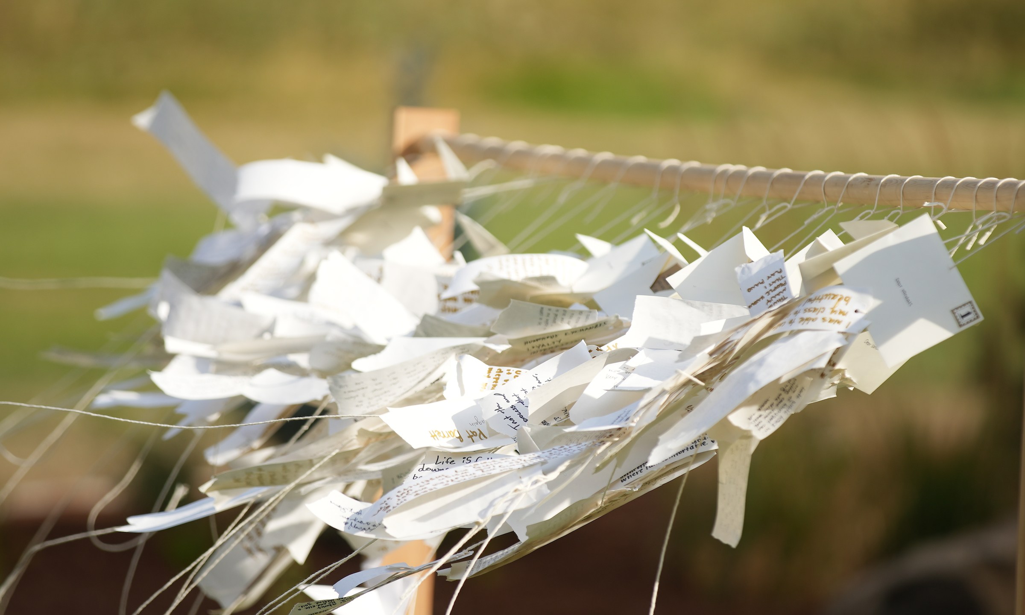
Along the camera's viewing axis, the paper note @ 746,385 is 579 millimeters out.
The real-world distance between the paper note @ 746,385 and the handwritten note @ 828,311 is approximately 68 millimeters.
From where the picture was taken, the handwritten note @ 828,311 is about 593 millimeters away.
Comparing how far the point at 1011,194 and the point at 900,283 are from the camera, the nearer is the point at 900,283.
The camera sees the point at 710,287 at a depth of 710 millimeters.
